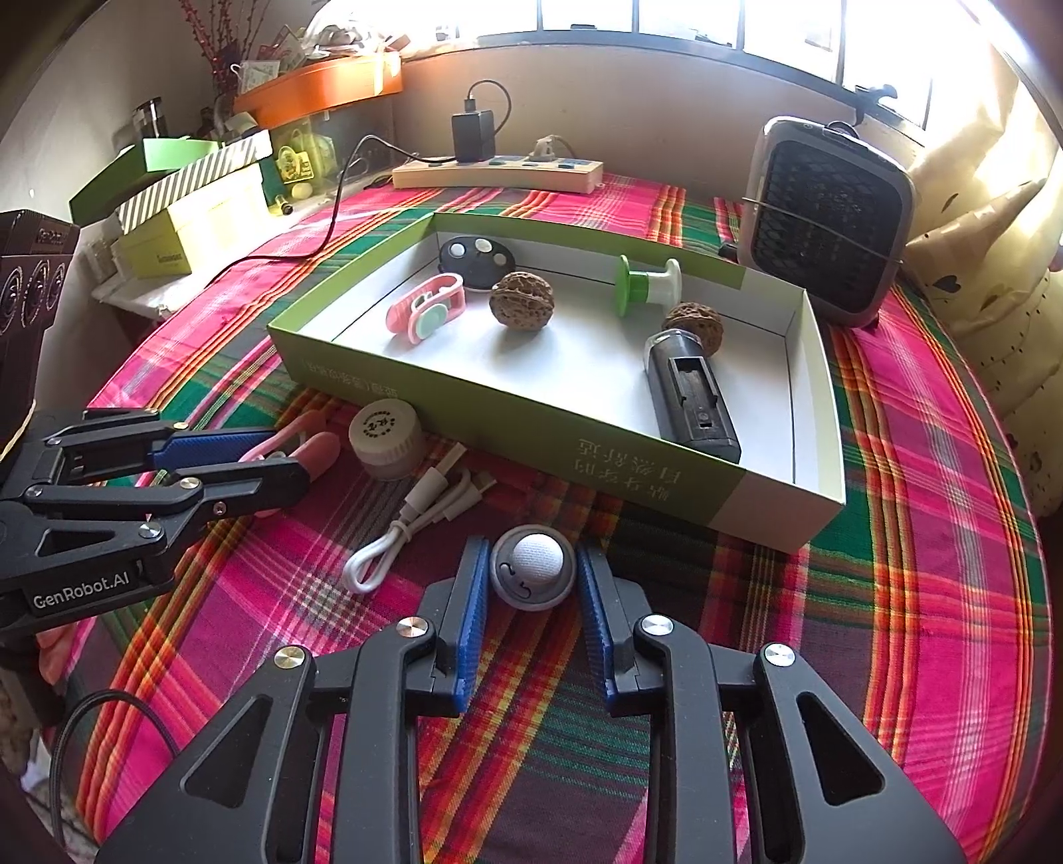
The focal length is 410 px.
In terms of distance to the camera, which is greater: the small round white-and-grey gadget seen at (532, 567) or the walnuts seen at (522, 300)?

walnuts

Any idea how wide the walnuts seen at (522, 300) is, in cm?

3.1

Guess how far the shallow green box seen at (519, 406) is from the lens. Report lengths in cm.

12.4

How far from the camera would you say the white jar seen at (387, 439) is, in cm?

13.7

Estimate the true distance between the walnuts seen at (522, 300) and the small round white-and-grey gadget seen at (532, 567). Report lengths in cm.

13.0

